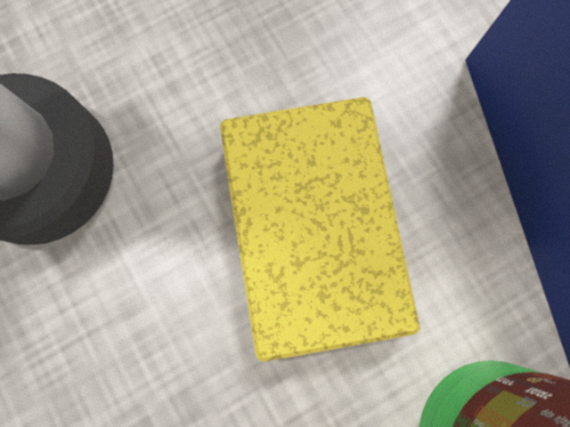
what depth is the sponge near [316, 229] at Around 8.6 in
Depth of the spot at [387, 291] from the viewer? Around 8.5 in
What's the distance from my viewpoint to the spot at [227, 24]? Around 10.8 in
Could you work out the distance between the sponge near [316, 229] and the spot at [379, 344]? Around 2.8 in
